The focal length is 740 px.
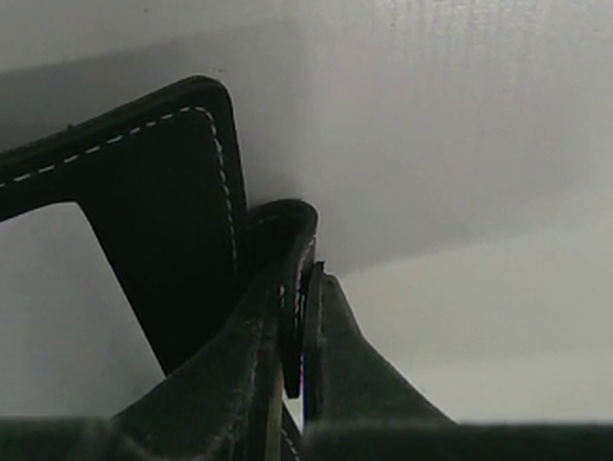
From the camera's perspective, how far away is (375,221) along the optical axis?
0.484ft

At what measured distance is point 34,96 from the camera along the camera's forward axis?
124 mm

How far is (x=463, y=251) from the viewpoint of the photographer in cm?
15.5

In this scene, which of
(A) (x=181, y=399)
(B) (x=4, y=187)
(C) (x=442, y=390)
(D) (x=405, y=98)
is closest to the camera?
(A) (x=181, y=399)

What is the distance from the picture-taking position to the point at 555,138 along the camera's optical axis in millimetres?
137

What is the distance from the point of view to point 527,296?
16.5 centimetres

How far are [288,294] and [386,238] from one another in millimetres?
31

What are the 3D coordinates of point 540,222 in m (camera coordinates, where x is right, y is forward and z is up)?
(0.048, 0.151, 0.002)

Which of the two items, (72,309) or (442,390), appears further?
(442,390)

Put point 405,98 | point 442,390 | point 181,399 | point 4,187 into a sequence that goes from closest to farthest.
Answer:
point 181,399, point 4,187, point 405,98, point 442,390

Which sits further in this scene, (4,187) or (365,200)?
(365,200)

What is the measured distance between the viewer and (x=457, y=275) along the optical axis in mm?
160

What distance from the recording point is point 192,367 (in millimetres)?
97

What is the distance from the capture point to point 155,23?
0.383 feet

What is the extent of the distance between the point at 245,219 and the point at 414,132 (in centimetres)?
3.5

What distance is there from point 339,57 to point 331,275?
0.044m

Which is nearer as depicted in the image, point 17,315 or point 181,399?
point 181,399

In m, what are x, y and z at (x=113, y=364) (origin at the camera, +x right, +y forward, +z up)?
(-0.032, 0.126, -0.022)

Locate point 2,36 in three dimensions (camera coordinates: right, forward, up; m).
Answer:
(-0.048, 0.116, 0.031)

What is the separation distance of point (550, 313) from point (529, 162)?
4.6 centimetres

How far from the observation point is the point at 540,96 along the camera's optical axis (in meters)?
0.131

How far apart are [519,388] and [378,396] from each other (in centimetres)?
11.4

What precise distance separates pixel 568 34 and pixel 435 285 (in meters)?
0.061
